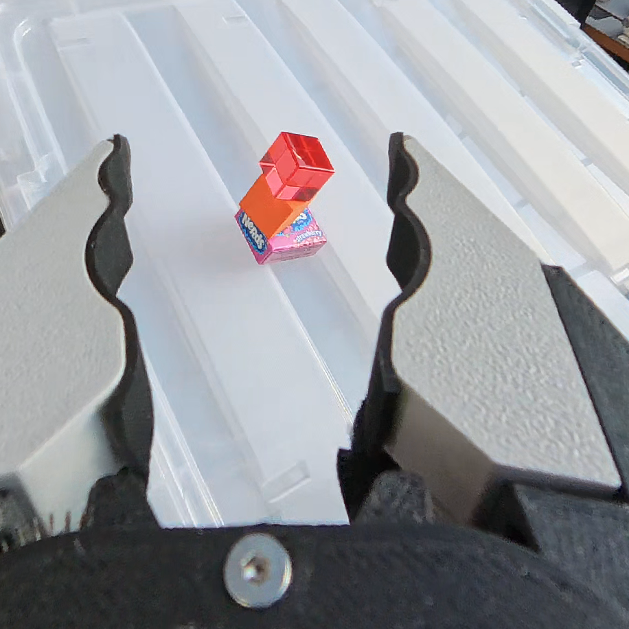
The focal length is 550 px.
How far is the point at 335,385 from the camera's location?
29.6cm

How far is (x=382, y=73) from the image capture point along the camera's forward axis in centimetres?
40.3

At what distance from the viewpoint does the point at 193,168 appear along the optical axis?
0.316m

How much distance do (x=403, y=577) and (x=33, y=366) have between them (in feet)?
0.168

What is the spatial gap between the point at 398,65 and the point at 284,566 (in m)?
0.430

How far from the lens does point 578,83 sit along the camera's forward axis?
18.77 inches

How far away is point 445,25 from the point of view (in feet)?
1.490

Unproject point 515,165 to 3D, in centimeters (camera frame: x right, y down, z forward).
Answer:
(14.8, -11.7, 40.7)

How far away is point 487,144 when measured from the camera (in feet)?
1.335

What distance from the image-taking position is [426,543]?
6.0 cm

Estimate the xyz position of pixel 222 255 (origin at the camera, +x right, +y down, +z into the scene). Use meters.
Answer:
(-0.051, -0.037, 0.299)

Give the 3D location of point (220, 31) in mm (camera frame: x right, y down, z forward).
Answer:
(-69, -213, 368)

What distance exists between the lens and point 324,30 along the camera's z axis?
40.4 cm

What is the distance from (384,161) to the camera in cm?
36.9
